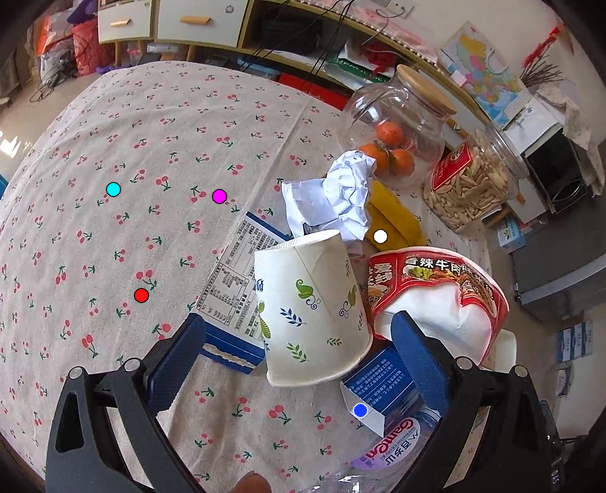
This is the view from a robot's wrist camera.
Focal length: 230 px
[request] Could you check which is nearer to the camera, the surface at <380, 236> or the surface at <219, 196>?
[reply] surface at <219, 196>
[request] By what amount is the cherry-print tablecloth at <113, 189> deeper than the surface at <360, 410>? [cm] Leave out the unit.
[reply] 2.3
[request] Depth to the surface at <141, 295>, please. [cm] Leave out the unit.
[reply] 14.2
